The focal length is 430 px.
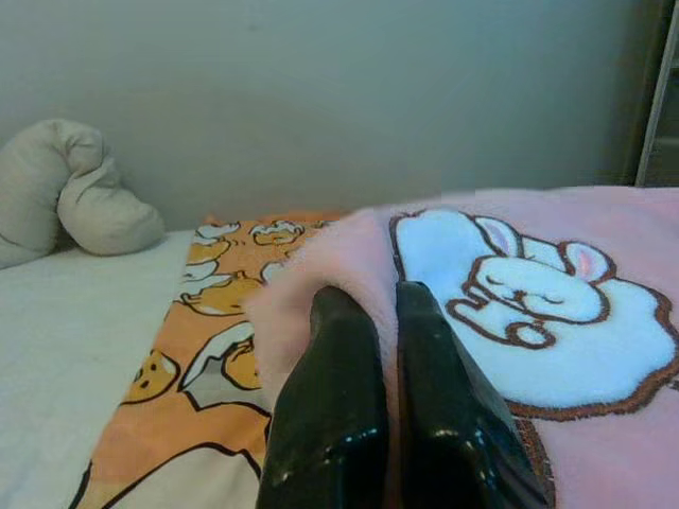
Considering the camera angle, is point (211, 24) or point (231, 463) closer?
point (231, 463)

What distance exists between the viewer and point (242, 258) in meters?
0.88

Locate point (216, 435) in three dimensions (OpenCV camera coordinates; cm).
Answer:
(-12.1, 17.6, 42.1)

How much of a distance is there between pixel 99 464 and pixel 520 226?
0.42m

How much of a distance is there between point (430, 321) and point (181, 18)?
1090 millimetres

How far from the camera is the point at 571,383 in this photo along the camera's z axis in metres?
0.09

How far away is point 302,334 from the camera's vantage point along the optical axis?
99 millimetres

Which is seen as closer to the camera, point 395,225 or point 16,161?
point 395,225

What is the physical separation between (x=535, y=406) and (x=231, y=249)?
2.906 ft

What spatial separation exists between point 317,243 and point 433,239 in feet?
0.14

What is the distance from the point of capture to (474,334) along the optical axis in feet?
0.36

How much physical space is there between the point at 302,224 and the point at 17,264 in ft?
2.03

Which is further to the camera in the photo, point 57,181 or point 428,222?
point 57,181

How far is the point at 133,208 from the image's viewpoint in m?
0.96

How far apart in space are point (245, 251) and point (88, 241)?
0.35 meters

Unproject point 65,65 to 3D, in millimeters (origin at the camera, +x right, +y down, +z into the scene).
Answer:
(-602, -417, 939)

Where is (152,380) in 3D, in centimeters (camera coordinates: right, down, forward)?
(-22.6, 15.0, 51.7)

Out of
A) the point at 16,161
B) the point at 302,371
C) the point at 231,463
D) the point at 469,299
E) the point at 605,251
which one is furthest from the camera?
the point at 16,161

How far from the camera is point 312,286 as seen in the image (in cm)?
9.6

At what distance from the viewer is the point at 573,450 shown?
8.8 cm

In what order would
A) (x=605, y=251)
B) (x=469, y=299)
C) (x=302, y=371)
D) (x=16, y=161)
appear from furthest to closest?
(x=16, y=161) → (x=605, y=251) → (x=469, y=299) → (x=302, y=371)

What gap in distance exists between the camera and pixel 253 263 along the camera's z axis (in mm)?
859

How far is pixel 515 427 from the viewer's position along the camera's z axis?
63 millimetres
